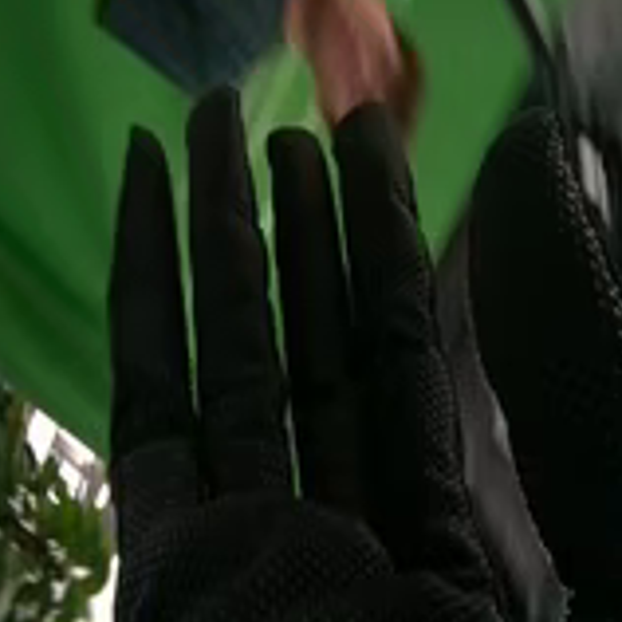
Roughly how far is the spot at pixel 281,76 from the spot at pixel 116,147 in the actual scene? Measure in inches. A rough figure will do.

Around 20 in

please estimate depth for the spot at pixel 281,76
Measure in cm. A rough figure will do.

Around 135 cm

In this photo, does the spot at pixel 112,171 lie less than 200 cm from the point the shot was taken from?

Yes

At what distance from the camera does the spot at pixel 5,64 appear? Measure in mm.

Around 1147 mm

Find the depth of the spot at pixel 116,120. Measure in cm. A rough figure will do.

Around 123 cm

